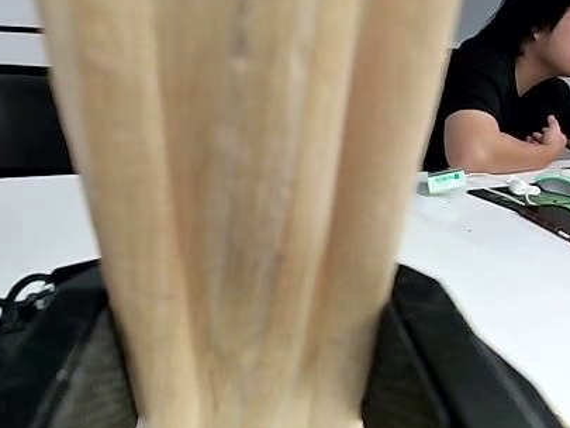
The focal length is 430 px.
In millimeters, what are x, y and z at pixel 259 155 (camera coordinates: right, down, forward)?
(-4, -8, 58)

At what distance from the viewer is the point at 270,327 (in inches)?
2.62

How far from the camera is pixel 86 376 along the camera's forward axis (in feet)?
0.180

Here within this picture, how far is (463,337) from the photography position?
0.064m

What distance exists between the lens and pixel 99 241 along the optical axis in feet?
0.195

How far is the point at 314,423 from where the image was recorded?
0.079 metres

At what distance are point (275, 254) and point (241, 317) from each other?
1.2cm

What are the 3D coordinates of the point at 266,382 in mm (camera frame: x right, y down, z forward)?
(-3, 29, 72)

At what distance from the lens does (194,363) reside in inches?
2.76

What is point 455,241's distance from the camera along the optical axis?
0.536 meters

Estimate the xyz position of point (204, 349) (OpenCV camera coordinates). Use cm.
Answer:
(-1.3, 2.3, 6.8)

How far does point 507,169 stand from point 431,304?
3.049 ft

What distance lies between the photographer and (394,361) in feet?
0.215

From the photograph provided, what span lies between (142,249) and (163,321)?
0.51 inches

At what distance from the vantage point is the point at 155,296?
6.1cm

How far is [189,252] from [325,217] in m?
0.020

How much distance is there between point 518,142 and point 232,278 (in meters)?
0.989

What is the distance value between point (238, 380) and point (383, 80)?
2.03 inches
